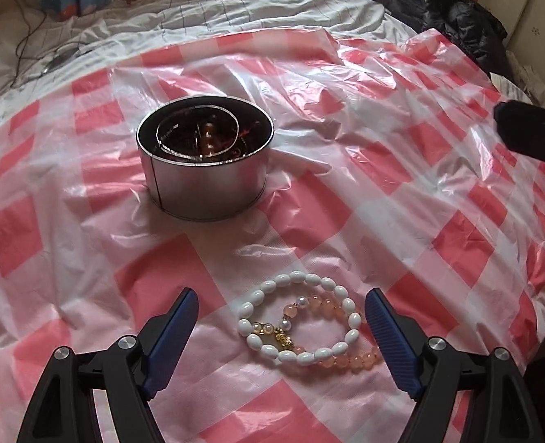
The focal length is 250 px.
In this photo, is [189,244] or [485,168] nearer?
[189,244]

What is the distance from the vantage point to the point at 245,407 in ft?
0.346

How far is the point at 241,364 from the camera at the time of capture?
0.123 m

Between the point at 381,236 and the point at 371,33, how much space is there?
75.5 centimetres

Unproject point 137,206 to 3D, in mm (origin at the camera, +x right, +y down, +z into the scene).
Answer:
(-98, -11, 164)

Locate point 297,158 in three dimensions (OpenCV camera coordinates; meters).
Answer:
(0.020, -0.052, 0.203)

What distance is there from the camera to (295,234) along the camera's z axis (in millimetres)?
171

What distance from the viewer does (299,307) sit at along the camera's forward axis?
146 millimetres

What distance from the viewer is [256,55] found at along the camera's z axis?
324mm

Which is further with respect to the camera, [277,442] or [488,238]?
[488,238]

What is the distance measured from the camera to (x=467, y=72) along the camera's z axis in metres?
0.441

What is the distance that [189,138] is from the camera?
7.32 inches

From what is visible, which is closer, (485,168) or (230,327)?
(230,327)

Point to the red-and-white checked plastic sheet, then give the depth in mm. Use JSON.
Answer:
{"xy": [425, 188], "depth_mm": 221}

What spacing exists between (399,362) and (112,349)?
9.9 centimetres

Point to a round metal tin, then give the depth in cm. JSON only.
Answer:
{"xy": [206, 188], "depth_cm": 14.9}

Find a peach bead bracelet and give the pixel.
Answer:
(325, 304)

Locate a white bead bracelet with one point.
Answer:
(315,282)

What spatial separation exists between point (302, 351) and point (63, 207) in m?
0.196

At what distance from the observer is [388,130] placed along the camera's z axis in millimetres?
250

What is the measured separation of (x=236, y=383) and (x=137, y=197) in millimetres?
142
